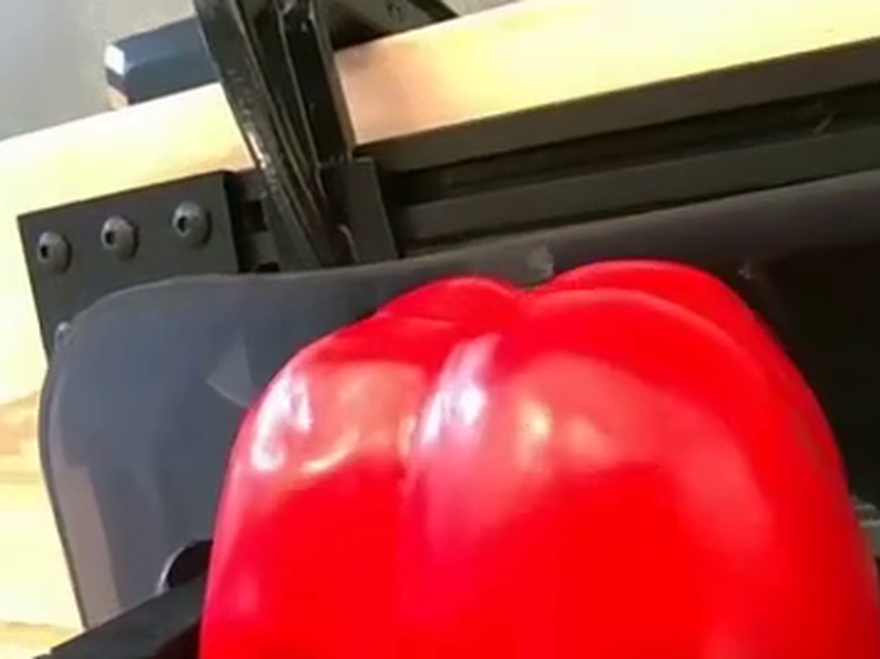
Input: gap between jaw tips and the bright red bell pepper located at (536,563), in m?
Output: 0.039
